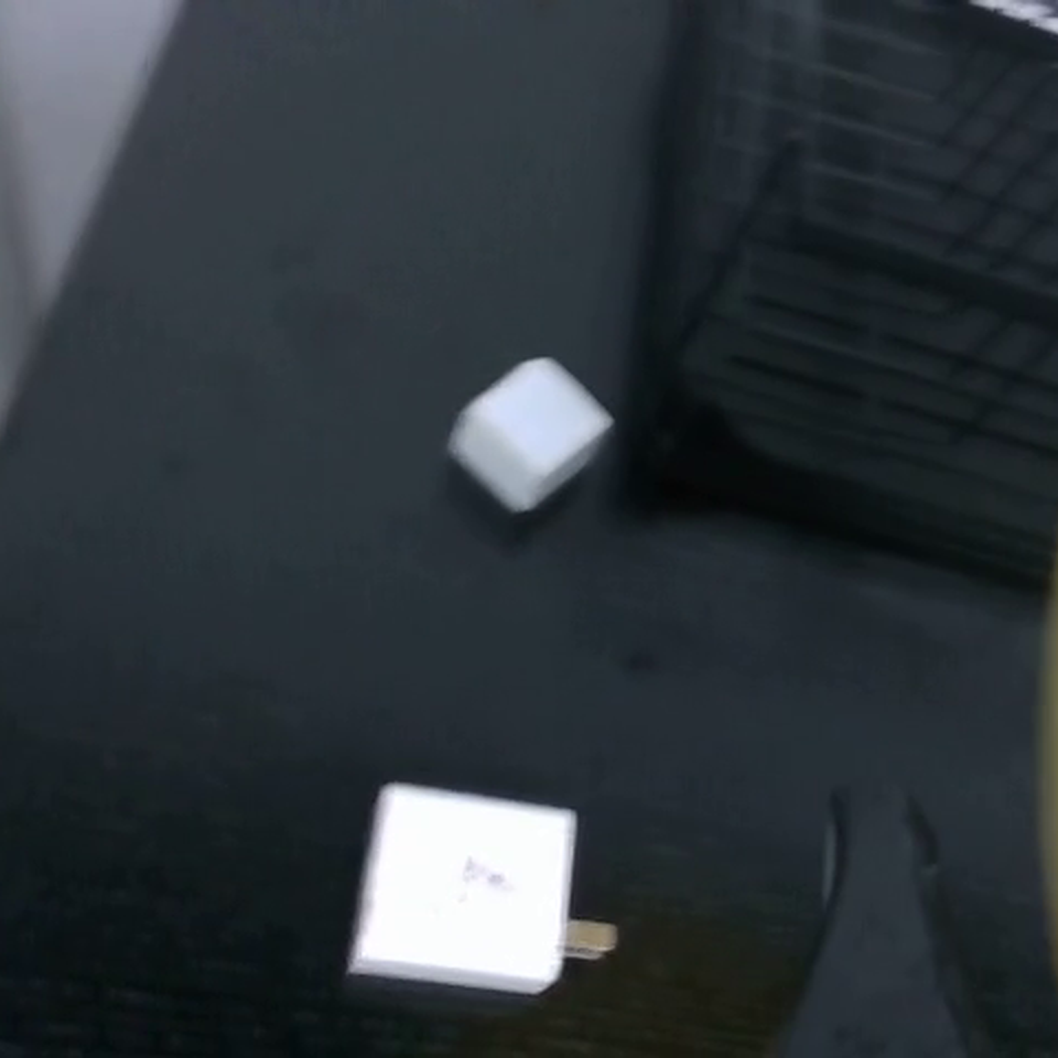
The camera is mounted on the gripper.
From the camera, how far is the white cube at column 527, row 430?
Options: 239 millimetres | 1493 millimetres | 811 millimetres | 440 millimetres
440 millimetres
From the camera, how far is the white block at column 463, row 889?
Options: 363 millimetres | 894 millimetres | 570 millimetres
363 millimetres
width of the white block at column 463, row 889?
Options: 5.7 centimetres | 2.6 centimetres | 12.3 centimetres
5.7 centimetres
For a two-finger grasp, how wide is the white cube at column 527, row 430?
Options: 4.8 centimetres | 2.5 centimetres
4.8 centimetres
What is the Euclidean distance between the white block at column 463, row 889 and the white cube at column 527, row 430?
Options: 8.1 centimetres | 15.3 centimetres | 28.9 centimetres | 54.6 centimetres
15.3 centimetres
